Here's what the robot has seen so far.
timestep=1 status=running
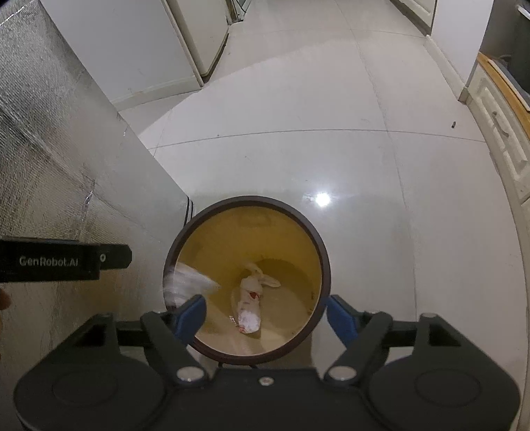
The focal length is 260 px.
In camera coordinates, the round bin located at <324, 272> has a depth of 326 mm.
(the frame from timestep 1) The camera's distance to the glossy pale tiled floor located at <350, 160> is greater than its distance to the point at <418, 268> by 156 mm.
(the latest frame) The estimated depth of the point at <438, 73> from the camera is 812 mm.
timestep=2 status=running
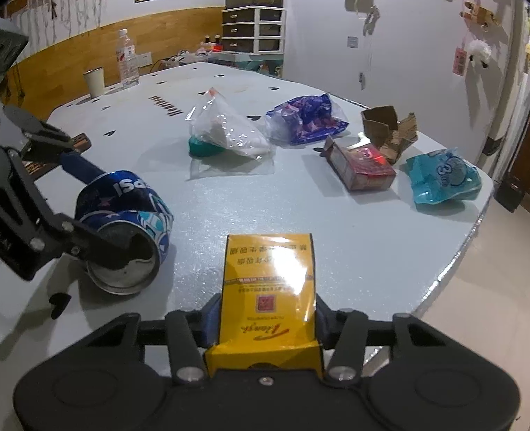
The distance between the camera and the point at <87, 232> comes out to 115 mm.
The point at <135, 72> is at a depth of 722 mm.
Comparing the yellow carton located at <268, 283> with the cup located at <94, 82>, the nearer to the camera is the yellow carton.
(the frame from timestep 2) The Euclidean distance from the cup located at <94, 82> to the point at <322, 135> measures 822 mm.
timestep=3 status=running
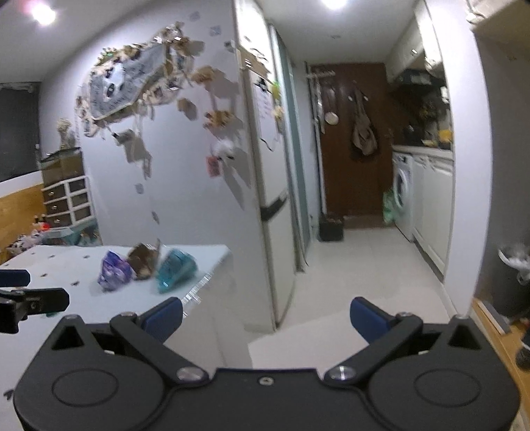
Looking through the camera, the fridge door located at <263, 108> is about 1203 mm away.
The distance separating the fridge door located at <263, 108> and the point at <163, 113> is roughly 495 mm.
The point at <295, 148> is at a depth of 1945 mm.
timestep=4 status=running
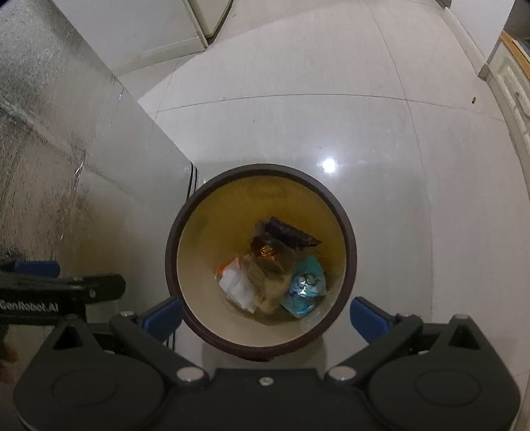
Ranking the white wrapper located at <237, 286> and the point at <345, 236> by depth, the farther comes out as the white wrapper located at <237, 286>.
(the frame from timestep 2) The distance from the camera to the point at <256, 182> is 273 mm.
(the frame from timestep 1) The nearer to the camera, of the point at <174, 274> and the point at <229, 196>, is the point at <174, 274>.
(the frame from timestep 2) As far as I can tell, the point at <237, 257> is 137 mm from the camera.
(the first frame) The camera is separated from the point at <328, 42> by 987 mm.
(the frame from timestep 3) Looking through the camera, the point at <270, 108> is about 1318 mm away.
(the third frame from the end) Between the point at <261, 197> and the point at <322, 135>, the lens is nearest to the point at <261, 197>.
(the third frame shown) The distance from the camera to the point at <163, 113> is 1146 mm.
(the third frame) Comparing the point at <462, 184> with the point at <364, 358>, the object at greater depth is the point at <462, 184>.
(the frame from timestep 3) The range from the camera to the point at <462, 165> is 1051 mm.
